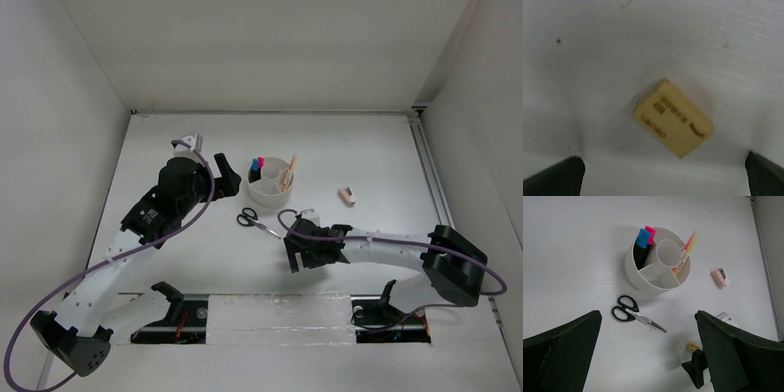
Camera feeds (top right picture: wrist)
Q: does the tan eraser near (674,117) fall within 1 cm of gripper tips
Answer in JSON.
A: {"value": false}
